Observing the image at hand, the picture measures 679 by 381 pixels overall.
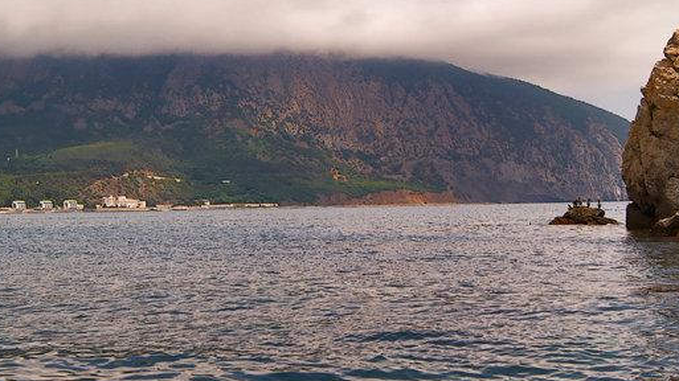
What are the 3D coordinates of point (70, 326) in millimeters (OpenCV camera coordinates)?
(-6847, 3428, 21847)

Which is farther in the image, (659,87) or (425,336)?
(659,87)

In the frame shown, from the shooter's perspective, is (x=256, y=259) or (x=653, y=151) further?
(x=653, y=151)

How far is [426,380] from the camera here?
1451cm

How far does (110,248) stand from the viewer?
203 ft

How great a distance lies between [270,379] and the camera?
48.5ft

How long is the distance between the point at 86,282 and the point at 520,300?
18085 mm

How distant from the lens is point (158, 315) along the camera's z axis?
23757mm

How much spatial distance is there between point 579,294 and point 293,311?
938 centimetres

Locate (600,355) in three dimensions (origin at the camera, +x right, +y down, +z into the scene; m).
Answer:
(5.01, 3.15, 16.63)

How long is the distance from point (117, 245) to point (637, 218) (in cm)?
4357

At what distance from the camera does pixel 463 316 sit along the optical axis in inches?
889

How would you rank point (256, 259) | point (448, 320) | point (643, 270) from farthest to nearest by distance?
1. point (256, 259)
2. point (643, 270)
3. point (448, 320)

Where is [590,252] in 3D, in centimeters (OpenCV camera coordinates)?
(1405, 338, 4795)

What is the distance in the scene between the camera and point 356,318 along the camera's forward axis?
2259 cm

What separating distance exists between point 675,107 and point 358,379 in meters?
56.9

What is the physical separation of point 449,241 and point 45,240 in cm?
3711

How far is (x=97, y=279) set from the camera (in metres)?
35.8

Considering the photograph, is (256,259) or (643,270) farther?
(256,259)

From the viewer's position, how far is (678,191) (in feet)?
218

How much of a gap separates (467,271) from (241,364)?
73.2ft

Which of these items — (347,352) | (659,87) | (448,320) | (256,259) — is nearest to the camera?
(347,352)

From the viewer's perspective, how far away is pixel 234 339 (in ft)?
63.2
